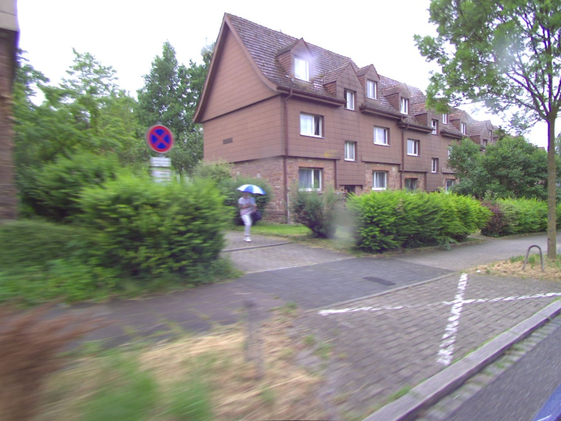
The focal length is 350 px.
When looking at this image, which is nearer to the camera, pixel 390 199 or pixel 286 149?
pixel 390 199

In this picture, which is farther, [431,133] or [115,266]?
[431,133]

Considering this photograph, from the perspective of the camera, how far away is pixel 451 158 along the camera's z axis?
22.1 m

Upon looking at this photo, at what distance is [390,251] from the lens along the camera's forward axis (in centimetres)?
927

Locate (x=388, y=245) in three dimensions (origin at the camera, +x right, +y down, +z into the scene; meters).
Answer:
(2.95, 0.90, 9.32)

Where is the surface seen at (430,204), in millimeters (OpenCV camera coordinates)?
(4389, -182, 9994)

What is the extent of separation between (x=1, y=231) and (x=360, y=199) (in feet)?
24.7

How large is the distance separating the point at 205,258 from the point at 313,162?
40.5 ft

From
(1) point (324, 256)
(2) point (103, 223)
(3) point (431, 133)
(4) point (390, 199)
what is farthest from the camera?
(3) point (431, 133)

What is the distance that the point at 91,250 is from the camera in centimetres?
593

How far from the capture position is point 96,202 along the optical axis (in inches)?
205

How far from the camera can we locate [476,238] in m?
13.3

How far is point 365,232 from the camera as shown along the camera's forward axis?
897cm

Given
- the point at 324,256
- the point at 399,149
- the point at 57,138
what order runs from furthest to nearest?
1. the point at 399,149
2. the point at 57,138
3. the point at 324,256

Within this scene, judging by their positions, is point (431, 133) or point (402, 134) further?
point (431, 133)

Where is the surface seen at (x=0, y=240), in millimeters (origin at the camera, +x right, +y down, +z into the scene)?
(-4167, 432, 5400)

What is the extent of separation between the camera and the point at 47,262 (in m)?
5.26

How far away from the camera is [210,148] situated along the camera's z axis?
2183 centimetres

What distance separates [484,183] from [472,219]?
964 cm

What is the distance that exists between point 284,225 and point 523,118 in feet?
31.3

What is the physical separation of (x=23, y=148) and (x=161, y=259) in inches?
463

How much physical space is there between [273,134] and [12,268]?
12.9 m

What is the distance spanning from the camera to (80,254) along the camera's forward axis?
5.75 m
